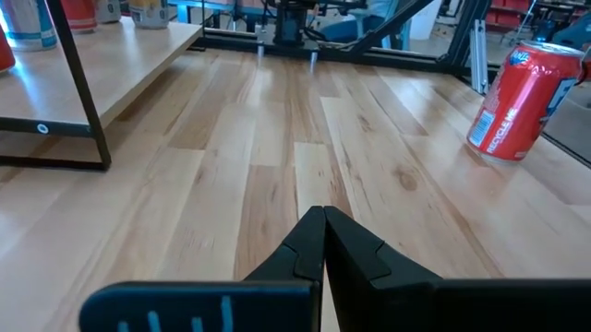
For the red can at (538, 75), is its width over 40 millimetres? Yep.
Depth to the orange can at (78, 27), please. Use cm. The range from the camera to the orange can at (78, 27) is 40.4 centimetres.
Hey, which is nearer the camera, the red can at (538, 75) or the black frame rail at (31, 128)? Between the black frame rail at (31, 128) and the red can at (538, 75), the nearer to the camera turns out to be the black frame rail.
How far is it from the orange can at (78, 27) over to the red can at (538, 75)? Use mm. The red can at (538, 75) lies at a distance from the orange can at (78, 27) of about 556 millimetres.
